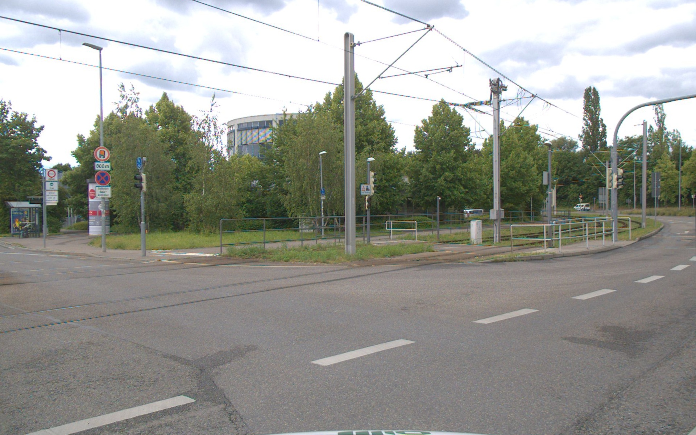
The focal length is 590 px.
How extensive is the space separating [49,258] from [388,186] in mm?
29833

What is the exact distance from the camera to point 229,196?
116ft

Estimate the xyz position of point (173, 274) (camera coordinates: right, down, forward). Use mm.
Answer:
(-4922, 1587, 16025)

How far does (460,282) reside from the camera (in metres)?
12.9

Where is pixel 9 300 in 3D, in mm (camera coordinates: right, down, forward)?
(-6657, 1600, 11312)

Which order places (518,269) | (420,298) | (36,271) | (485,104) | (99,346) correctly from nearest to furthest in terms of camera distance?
(99,346)
(420,298)
(518,269)
(36,271)
(485,104)

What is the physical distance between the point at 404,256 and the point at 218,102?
19657mm

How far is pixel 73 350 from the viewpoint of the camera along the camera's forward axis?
6.92 m

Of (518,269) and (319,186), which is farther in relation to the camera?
(319,186)

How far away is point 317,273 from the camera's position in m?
15.5

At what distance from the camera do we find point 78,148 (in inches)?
2427

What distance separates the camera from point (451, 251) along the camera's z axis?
23198mm

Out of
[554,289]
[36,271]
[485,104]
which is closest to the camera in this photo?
[554,289]

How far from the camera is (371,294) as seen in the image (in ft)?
36.5

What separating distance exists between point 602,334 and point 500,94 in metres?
24.9

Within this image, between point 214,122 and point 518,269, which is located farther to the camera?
point 214,122

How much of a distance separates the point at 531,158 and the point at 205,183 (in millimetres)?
34897

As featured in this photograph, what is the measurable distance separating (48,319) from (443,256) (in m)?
13.9

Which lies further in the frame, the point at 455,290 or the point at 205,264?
the point at 205,264

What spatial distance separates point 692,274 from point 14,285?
16062 millimetres

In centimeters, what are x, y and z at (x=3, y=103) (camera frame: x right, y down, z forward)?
(-3052, -919, 5096)

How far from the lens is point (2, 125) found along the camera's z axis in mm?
51816

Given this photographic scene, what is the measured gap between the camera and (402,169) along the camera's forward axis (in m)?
48.9
